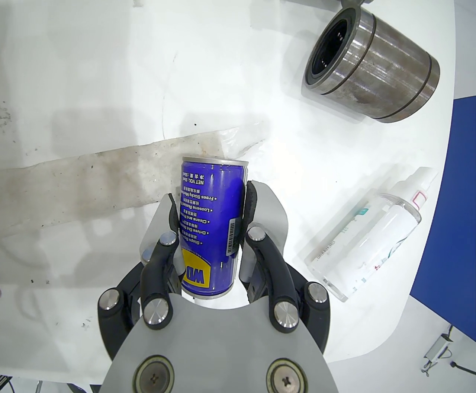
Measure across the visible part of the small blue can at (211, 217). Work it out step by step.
True span ≈ 8.3 cm
Edge pixels: (206, 298), (215, 159)
Span in the image = √((215 − 206)² + (298 − 159)²) = 139 px
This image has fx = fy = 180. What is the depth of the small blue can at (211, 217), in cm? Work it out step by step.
Distance = focal length × true span / span in the image = 180 × 8.3 / 139 = 10.7 cm
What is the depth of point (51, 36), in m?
0.115
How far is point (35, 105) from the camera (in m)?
0.124
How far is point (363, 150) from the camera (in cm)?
15.5
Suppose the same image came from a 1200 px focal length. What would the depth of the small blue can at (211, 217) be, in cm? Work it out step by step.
Distance = focal length × true span / span in the image = 1200 × 8.3 / 139 = 71.7 cm
